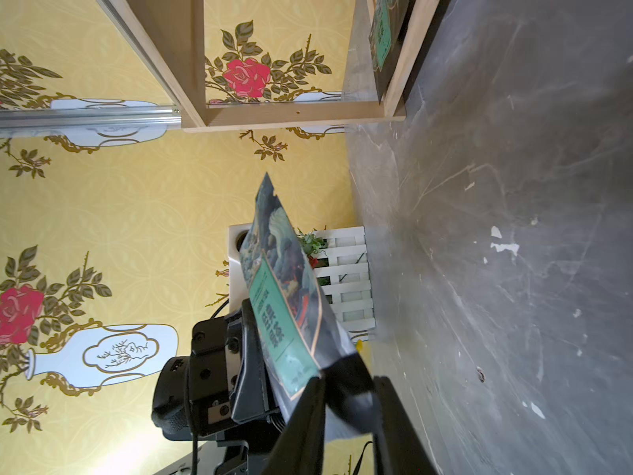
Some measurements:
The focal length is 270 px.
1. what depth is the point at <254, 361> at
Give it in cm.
15.7 centimeters
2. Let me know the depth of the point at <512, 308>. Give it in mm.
149 millimeters
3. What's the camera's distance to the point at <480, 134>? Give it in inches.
6.5 inches
